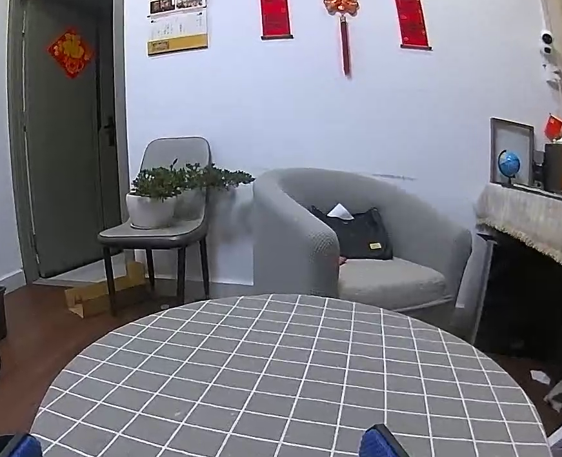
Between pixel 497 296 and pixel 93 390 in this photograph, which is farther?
pixel 497 296

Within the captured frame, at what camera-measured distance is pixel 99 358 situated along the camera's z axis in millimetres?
371

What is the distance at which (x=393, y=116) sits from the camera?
1.709 m

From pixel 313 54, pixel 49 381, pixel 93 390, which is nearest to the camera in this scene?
pixel 93 390

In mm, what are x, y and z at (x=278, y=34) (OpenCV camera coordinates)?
(30, -922, 1722)

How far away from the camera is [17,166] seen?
2.094 metres

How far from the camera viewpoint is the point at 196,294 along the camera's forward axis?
1.990 meters

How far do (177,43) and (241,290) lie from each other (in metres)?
1.300

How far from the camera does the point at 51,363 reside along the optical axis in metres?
1.263

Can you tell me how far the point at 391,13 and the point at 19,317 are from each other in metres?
2.362

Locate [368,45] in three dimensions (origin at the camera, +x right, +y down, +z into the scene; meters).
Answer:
(0.429, -0.853, 1.669)

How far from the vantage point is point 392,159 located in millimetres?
1742

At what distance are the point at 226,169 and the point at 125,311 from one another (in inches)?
33.24

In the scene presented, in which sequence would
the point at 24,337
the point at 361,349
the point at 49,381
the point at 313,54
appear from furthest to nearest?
the point at 313,54
the point at 24,337
the point at 49,381
the point at 361,349

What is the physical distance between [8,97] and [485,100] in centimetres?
264.1

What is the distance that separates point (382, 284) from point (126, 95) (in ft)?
5.115

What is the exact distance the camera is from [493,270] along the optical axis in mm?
1478

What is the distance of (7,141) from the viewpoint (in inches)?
79.45

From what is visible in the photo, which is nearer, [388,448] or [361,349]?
[388,448]

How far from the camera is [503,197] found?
4.735 ft

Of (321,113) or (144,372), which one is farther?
(321,113)

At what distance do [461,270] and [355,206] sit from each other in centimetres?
51.4

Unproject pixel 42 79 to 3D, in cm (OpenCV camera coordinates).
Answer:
(-149.6, -109.4, 218.4)
